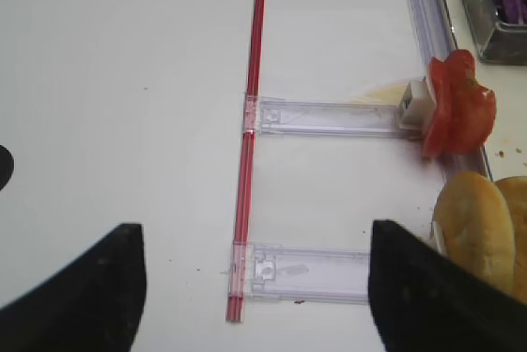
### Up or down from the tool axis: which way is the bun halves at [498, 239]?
Down.

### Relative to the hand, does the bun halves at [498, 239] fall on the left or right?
Right.

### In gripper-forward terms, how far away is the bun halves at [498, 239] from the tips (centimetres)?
Roughly 10.2 centimetres.

